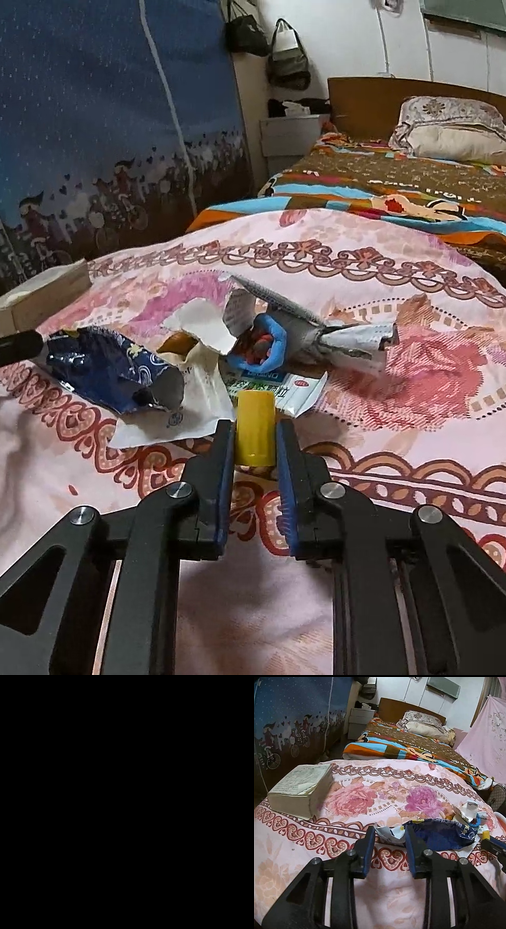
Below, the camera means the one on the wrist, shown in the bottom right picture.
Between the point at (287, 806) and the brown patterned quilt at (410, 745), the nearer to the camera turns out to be the point at (287, 806).
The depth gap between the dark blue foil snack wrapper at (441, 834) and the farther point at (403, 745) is 69.2 cm.
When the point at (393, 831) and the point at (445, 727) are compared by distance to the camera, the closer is the point at (393, 831).
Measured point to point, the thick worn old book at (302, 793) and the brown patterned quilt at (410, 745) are 100.9 cm apart.
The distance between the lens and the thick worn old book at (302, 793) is 13.5 cm.
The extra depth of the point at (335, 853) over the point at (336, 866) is 5.4 cm.
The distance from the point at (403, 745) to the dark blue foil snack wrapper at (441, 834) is 84.8 cm.
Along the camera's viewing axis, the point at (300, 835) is 12.4 cm out.
